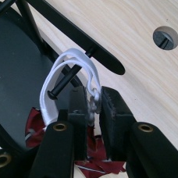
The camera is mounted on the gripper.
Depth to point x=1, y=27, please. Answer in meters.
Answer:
It's about 0.296 m away.
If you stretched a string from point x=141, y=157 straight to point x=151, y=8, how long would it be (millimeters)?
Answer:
Straight line: 345 mm.
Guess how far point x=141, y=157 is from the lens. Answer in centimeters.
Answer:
Approximately 5.9 cm.
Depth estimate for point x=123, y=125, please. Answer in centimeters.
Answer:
Roughly 7.4 cm.
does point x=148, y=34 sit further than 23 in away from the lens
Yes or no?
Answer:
no
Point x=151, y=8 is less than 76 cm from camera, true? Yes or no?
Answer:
yes
